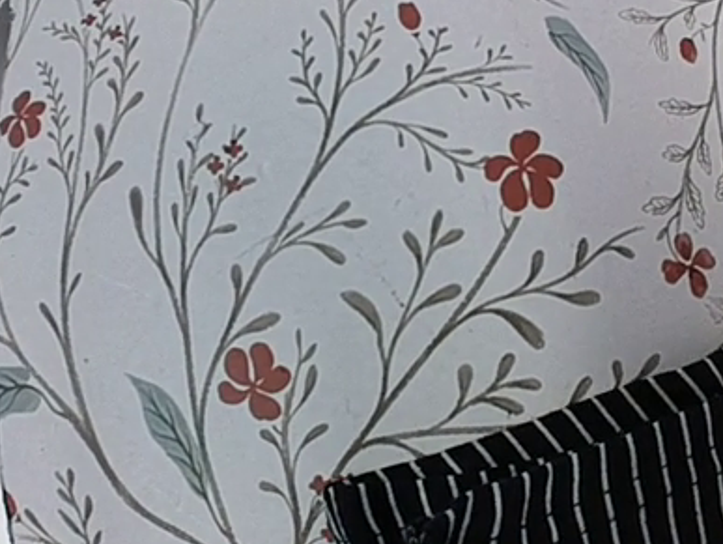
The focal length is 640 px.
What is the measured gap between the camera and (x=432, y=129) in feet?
0.48

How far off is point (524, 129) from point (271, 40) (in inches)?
2.62

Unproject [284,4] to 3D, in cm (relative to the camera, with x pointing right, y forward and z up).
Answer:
(-2.1, 15.5, 6.9)

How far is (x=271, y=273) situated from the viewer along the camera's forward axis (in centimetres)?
13.9

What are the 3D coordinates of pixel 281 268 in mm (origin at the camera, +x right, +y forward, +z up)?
(-18, 139, 1)

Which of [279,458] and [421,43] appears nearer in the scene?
[279,458]

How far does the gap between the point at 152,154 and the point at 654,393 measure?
12.9 centimetres

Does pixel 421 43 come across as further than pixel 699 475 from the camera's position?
Yes

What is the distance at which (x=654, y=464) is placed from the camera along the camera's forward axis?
4.91 inches

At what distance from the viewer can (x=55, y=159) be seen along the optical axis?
0.479ft

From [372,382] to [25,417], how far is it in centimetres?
8.2

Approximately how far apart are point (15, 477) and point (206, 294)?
0.06m

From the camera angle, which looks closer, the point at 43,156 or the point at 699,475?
the point at 699,475

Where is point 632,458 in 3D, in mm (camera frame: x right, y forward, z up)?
(58, 126, -41)

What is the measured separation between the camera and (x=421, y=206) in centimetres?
14.2

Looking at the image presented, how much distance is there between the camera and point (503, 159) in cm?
14.4

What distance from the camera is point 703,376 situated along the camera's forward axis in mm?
130

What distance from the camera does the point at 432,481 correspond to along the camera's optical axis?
127 millimetres

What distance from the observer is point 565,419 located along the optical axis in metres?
0.13

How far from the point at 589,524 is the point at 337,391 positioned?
6.2 cm

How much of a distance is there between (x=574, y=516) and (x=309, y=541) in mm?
56
